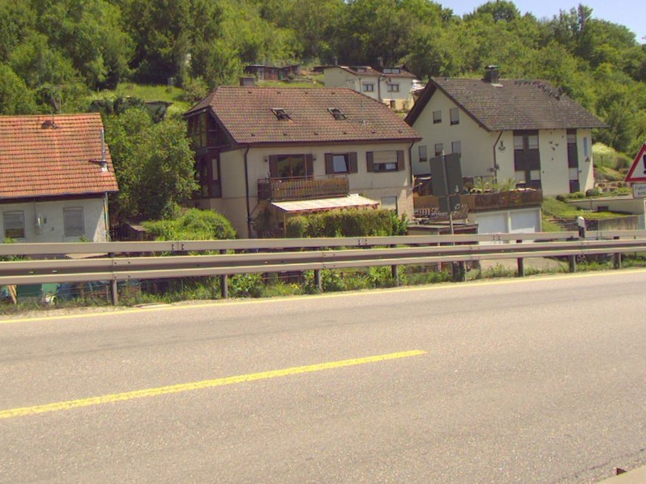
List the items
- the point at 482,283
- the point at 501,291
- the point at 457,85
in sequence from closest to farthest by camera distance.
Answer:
1. the point at 501,291
2. the point at 482,283
3. the point at 457,85

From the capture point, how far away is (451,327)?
8.43 meters

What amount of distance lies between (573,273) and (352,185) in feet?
86.4

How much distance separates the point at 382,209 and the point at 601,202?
2866 centimetres

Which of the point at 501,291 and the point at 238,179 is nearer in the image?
the point at 501,291

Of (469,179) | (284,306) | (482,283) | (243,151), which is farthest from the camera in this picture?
(469,179)

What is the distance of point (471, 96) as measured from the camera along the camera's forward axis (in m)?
58.7

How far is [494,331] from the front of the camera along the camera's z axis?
8294 mm

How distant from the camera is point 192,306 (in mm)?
9286

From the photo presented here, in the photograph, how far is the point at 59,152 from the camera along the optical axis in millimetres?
5243

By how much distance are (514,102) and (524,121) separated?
3381mm

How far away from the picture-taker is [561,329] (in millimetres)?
8538

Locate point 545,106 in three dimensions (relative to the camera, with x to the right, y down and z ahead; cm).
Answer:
(1900, -1151, 6198)

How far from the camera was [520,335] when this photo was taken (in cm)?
815

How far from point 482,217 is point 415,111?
63.8 ft

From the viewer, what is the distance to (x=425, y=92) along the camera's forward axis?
6128cm

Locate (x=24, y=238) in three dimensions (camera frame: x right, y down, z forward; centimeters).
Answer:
(-241, -2, 508)

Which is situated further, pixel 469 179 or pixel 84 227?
pixel 469 179

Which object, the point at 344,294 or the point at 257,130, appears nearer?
the point at 344,294

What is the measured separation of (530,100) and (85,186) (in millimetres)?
43214

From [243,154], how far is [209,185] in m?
3.71

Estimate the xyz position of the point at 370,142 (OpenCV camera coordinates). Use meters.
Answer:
(2.81, -5.92, 41.74)

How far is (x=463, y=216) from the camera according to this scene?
45.5 meters
